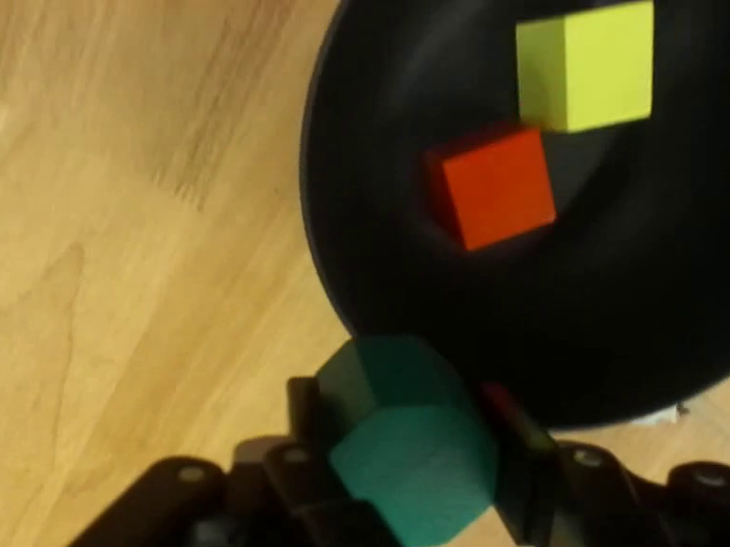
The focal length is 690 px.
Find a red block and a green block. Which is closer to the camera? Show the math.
Red block: pixel (498, 189), depth ≈ 23.4 cm
Green block: pixel (415, 477), depth ≈ 14.7 cm
Compare the depths: 14.7 < 23.4
Answer: green block
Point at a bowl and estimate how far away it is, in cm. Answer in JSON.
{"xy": [645, 312], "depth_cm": 24.5}
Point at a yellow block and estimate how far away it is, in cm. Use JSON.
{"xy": [606, 69], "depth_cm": 21.8}
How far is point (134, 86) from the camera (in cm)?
24.1
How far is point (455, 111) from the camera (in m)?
0.246
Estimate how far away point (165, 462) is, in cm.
12.2
